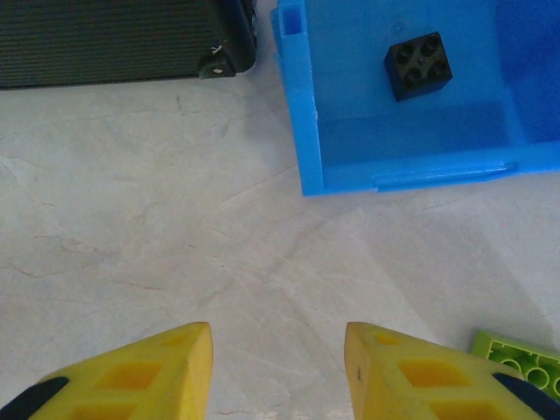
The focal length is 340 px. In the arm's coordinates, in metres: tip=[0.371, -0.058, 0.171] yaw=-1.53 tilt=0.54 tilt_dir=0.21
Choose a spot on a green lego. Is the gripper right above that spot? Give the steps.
Green lego: at (537, 362)
Spot straight below the gripper: (298, 276)
Gap right in the image ≈ 0.145 m
Gap up in the image ≈ -0.050 m
Image right, in the arm's axes = (cos(yaw), sin(yaw)) = (cos(-1.53), sin(-1.53)) = (0.041, -0.999)
Image up, in the arm's axes = (-sin(yaw), cos(yaw)) = (0.999, 0.041)
Move = gap right × image right + gap up × image up = 0.145 × (0.041, -0.999) + (-0.050) × (0.999, 0.041) = (-0.044, -0.147) m
Goal = tip + move = (0.371, -0.058) + (-0.044, -0.147) = (0.327, -0.205) m
Distance to move = √((-0.044)² + (-0.147)²) = 0.153 m
Lined up (within 0.02 m)? 0.153 ≥ 0.02, so no
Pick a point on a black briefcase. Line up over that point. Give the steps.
Black briefcase: at (59, 43)
Spot straight below the gripper: (298, 276)
Gap right in the image ≈ -0.128 m
Gap up in the image ≈ 0.136 m
Image right, in the arm's axes = (cos(yaw), sin(yaw)) = (cos(-1.53), sin(-1.53)) = (0.041, -0.999)
Image up, in the arm's axes = (-sin(yaw), cos(yaw)) = (0.999, 0.041)
Move = gap right × image right + gap up × image up = -0.128 × (0.041, -0.999) + 0.136 × (0.999, 0.041) = (0.131, 0.133) m
Goal = tip + move = (0.371, -0.058) + (0.131, 0.133) = (0.502, 0.075) m
Distance to move = √(0.131² + 0.133²) = 0.187 m
Already lined up (within 0.02 m)? 0.187 ≥ 0.02, so no
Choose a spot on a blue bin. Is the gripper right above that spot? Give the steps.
Blue bin: at (491, 126)
Spot straight below the gripper: (298, 276)
Gap right in the image ≈ 0.130 m
Gap up in the image ≈ 0.100 m
Image right, in the arm's axes = (cos(yaw), sin(yaw)) = (cos(-1.53), sin(-1.53)) = (0.041, -0.999)
Image up, in the arm's axes = (-sin(yaw), cos(yaw)) = (0.999, 0.041)
Move = gap right × image right + gap up × image up = 0.130 × (0.041, -0.999) + 0.100 × (0.999, 0.041) = (0.105, -0.126) m
Goal = tip + move = (0.371, -0.058) + (0.105, -0.126) = (0.476, -0.184) m
Distance to move = √(0.105² + (-0.126)²) = 0.164 m
Lined up (within 0.02 m)? 0.164 ≥ 0.02, so no
